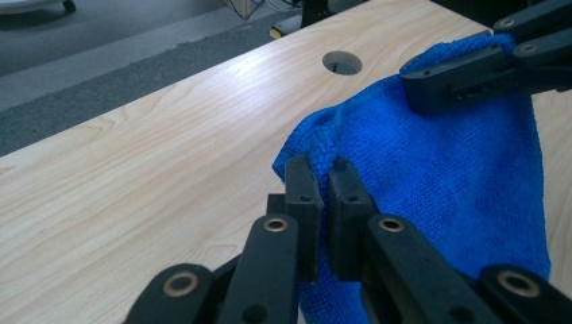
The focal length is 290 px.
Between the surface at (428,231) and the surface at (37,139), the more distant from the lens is the surface at (37,139).
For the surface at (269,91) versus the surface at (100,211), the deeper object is the surface at (269,91).
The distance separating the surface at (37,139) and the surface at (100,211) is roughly 101.1 cm.
